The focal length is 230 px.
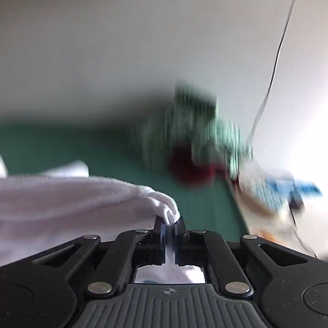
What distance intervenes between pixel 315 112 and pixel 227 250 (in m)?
0.984

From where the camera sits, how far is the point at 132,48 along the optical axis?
0.695 metres

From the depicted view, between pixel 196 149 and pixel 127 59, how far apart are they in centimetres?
38.7

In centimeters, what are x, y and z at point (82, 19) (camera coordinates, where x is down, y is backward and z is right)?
(-47.3, -62.8, -27.2)

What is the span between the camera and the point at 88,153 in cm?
63.3

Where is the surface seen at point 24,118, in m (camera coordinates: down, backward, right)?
(-0.175, -0.779, -0.543)

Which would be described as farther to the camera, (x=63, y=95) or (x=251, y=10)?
(x=63, y=95)

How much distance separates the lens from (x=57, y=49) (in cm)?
67.3

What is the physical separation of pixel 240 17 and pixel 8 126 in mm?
901

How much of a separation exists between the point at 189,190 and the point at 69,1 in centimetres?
70.5

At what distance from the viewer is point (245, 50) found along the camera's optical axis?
2.304 ft

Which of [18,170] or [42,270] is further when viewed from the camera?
[18,170]

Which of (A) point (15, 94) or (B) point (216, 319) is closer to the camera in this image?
(B) point (216, 319)

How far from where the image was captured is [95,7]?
2.008ft

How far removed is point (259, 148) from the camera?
2.908 ft

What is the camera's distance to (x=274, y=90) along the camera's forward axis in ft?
2.536

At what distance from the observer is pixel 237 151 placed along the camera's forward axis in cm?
61.3
